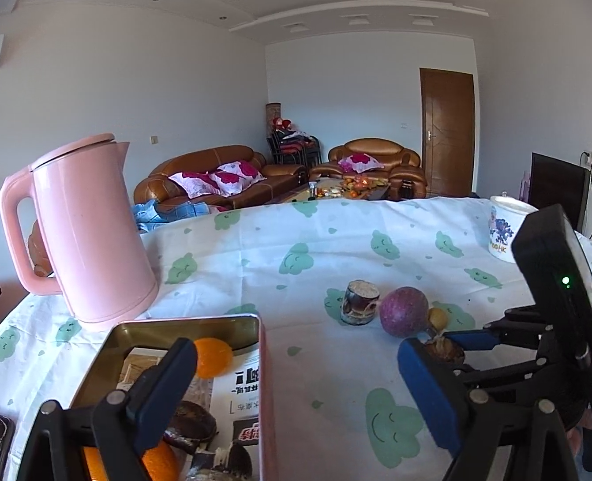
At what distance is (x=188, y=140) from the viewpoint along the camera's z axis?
114.51 inches

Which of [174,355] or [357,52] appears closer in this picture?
[174,355]

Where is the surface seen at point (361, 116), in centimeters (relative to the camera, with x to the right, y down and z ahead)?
(102.7, -200.7, 391.7)

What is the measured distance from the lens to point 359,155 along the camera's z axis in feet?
11.514

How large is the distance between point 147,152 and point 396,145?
127.16 inches

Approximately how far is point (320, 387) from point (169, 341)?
0.475ft

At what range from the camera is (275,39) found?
148.14 inches

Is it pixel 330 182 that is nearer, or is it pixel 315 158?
pixel 330 182

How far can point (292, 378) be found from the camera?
0.667 feet

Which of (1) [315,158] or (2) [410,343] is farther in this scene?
(1) [315,158]

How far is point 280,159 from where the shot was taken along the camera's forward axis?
13.301ft

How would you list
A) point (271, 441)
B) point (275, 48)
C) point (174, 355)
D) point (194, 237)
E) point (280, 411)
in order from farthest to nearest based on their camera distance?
1. point (275, 48)
2. point (194, 237)
3. point (280, 411)
4. point (271, 441)
5. point (174, 355)

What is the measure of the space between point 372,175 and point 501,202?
2.892m

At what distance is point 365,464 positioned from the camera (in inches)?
4.93

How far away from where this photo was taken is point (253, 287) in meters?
0.339

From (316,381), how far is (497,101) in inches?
158.18

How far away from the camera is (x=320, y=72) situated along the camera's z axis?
12.663ft

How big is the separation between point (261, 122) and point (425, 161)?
274.4cm

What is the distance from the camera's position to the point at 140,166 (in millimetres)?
2360

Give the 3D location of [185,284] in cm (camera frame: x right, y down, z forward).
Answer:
(-15.4, 6.0, 35.1)

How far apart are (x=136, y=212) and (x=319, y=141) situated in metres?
3.605

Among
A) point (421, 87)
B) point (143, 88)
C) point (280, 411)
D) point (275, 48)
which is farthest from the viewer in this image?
point (275, 48)

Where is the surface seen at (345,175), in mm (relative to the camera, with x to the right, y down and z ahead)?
(609, -805, 3238)
